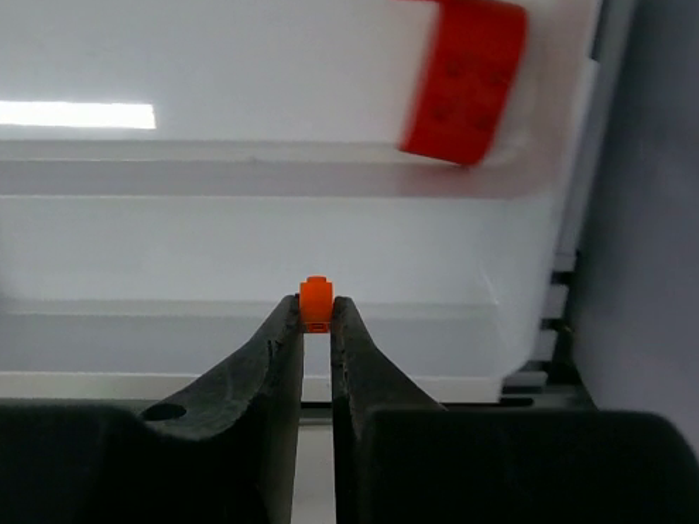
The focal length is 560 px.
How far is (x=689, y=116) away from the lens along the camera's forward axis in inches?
8.62

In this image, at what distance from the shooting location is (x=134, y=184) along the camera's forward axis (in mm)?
210

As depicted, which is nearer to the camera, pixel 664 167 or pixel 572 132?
pixel 572 132

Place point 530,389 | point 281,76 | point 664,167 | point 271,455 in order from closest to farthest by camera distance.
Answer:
point 271,455 < point 281,76 < point 664,167 < point 530,389

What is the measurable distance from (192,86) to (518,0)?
127 millimetres

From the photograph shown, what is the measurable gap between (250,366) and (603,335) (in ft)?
0.816

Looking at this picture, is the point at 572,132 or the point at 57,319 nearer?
the point at 572,132

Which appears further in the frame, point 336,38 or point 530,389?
point 530,389

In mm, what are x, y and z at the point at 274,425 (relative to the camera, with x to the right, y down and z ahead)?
(-9, 20, 67)

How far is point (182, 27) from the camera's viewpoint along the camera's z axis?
20.1 cm

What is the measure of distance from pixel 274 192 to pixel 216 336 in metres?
0.086

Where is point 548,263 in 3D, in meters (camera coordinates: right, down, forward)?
(0.077, 0.000, 0.218)

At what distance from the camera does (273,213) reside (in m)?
0.243

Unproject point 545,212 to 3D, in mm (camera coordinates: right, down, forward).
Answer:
(73, -19, 209)

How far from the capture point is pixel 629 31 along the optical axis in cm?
22.6

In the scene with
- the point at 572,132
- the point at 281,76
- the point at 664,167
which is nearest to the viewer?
the point at 572,132

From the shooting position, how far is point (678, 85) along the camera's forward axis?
219 mm

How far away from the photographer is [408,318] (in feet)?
0.879

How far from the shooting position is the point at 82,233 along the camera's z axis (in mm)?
245

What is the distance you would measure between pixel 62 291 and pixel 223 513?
0.240 metres

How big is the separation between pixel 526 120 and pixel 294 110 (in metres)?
0.094

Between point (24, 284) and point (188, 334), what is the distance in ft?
0.269

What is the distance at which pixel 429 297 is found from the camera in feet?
0.878
